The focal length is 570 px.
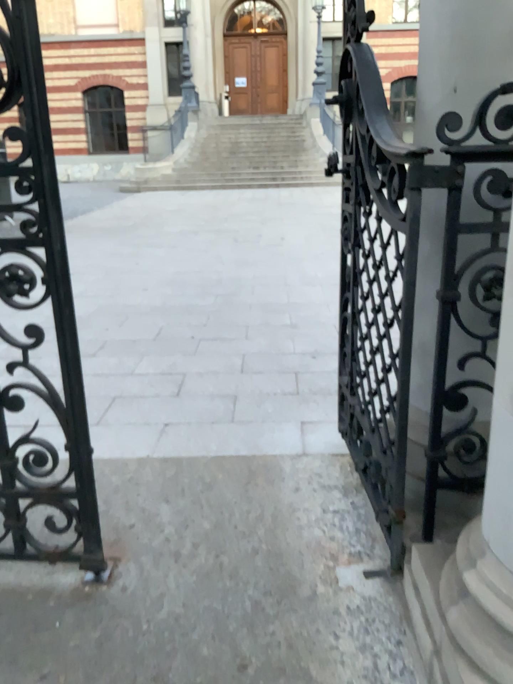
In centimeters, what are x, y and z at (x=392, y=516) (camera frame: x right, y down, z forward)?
(37, 49, 154)

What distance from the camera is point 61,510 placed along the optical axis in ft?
5.08

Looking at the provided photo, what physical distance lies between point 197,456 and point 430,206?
1256mm

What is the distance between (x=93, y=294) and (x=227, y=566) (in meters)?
3.53

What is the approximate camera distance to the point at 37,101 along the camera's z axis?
1233 millimetres

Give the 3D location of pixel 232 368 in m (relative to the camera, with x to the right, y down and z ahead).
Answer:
(-0.12, 0.19, 3.12)

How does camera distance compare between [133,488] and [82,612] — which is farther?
[133,488]

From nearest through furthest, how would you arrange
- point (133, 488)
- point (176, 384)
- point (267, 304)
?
point (133, 488) → point (176, 384) → point (267, 304)

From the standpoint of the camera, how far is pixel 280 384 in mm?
2889

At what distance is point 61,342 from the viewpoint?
4.47 feet

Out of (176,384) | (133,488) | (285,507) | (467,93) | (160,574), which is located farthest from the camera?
(176,384)

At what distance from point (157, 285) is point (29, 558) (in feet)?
11.5

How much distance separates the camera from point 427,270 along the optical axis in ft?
5.24

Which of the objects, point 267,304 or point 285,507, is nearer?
point 285,507

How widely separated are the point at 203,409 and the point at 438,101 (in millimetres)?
1643

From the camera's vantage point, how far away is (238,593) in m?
1.50

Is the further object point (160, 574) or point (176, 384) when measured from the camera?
point (176, 384)

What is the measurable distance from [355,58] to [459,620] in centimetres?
142

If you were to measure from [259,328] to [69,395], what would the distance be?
2.47 m

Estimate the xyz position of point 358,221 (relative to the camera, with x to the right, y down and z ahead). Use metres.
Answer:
(0.33, -0.36, 1.82)

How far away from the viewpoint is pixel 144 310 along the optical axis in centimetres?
427

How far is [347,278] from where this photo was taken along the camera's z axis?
2.00 metres

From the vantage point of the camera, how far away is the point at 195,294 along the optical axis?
4664 millimetres
